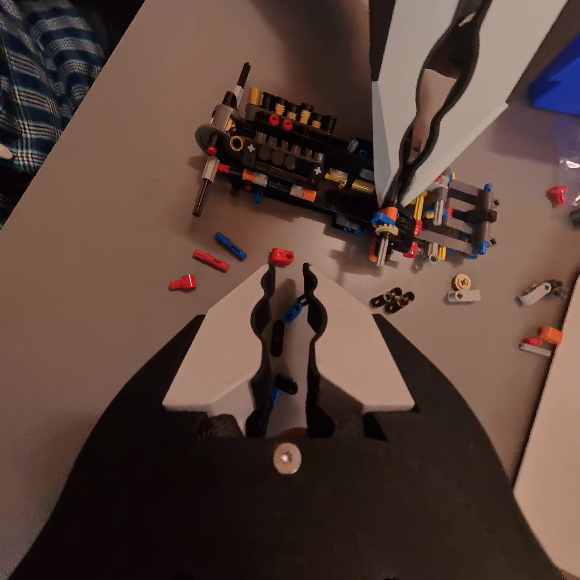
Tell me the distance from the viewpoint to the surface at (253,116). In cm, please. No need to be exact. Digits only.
14

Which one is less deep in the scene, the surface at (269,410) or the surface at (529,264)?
surface at (269,410)

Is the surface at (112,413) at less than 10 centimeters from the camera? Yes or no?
yes

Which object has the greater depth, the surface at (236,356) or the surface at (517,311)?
surface at (517,311)

